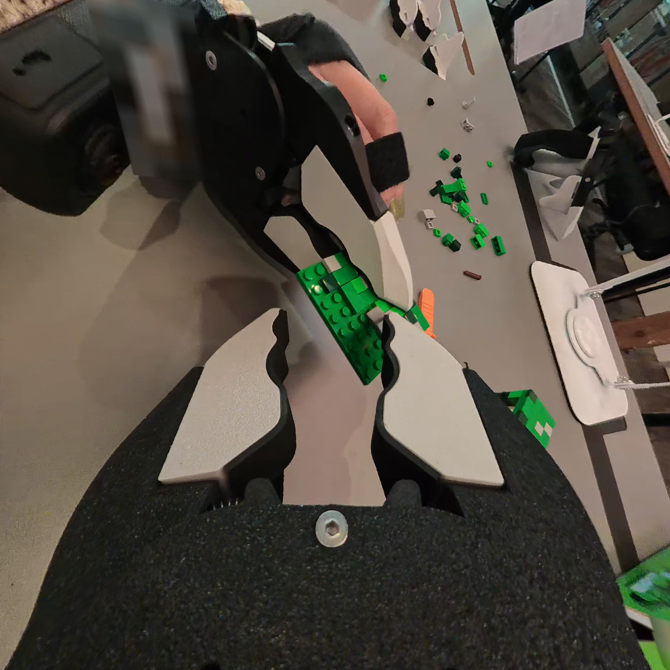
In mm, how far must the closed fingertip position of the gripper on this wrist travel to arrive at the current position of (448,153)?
339

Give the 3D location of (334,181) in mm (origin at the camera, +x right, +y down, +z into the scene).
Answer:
(0, -68, 124)

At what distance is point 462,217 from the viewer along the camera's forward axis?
348 millimetres

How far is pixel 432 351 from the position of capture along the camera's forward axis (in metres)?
0.099

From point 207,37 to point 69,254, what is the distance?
0.417 ft

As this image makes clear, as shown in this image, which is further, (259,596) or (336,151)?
(336,151)

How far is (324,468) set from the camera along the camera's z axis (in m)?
0.188

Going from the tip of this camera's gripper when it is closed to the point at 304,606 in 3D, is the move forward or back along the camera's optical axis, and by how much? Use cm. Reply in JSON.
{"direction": "back", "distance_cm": 10.2}

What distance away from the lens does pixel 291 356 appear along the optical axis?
0.198 m

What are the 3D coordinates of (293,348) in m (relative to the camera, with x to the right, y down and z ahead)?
(-0.029, 0.010, 0.200)

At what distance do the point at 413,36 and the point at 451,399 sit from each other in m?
0.670

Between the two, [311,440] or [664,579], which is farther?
[664,579]

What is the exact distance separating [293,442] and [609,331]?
23.81 inches

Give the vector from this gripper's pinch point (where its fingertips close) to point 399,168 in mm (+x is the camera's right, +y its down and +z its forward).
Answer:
(33, -76, 2)

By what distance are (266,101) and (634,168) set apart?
6.485 feet

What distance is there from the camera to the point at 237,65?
0.110 m

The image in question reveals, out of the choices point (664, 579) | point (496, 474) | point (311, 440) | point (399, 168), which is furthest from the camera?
point (664, 579)

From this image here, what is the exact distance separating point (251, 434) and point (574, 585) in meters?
0.067

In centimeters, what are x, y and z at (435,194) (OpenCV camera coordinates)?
(11.7, -16.3, 32.8)

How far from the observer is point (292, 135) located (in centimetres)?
12.1

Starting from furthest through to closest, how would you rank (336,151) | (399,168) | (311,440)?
1. (311,440)
2. (399,168)
3. (336,151)

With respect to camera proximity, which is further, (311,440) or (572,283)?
(572,283)

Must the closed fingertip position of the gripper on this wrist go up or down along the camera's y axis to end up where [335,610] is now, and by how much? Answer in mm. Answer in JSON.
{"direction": "down", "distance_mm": 50}

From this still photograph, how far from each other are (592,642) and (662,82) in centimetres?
514.9

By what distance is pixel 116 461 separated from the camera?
6.3cm

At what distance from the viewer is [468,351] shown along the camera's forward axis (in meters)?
0.288

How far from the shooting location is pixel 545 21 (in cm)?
217.1
